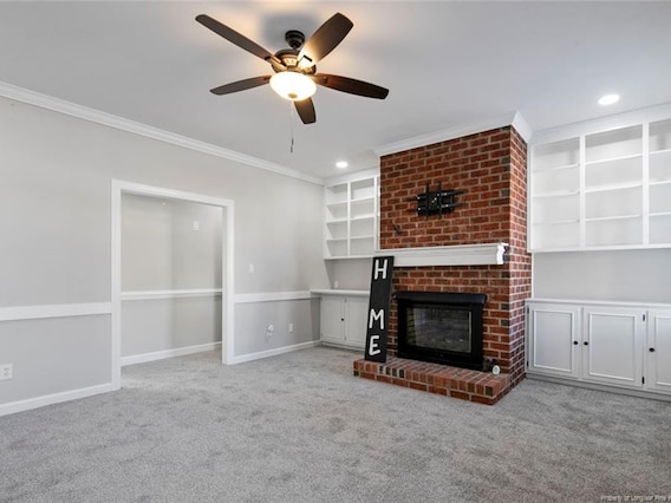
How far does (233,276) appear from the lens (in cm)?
496

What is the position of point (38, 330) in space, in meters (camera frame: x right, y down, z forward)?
(-2.56, 0.68, 3.43)

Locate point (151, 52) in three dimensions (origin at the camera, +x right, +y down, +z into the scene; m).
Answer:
(-1.27, -1.38, 2.72)

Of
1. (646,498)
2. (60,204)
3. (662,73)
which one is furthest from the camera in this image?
(60,204)

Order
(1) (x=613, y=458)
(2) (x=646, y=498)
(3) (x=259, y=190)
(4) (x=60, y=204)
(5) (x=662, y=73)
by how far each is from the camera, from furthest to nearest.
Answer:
(3) (x=259, y=190) > (4) (x=60, y=204) > (5) (x=662, y=73) > (1) (x=613, y=458) > (2) (x=646, y=498)

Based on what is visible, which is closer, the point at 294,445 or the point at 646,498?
the point at 646,498

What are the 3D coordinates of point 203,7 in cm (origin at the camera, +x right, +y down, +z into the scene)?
(-76, -141, 226)

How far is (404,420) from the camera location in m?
3.00

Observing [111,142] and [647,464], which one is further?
[111,142]

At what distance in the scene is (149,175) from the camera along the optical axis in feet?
13.8

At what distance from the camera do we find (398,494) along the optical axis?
2.03m

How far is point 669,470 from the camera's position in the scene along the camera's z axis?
2189 mm

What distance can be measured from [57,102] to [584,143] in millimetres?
5029

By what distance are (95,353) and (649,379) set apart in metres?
5.11

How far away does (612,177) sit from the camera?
3.84 metres

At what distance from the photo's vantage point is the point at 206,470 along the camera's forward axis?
2310mm

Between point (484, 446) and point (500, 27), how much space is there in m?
2.69

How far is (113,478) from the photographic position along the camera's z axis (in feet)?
7.34

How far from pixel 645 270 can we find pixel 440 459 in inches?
114

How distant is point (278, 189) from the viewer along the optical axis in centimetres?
561

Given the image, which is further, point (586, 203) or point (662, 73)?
point (586, 203)

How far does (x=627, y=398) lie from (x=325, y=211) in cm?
450

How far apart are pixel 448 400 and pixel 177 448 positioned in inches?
87.3
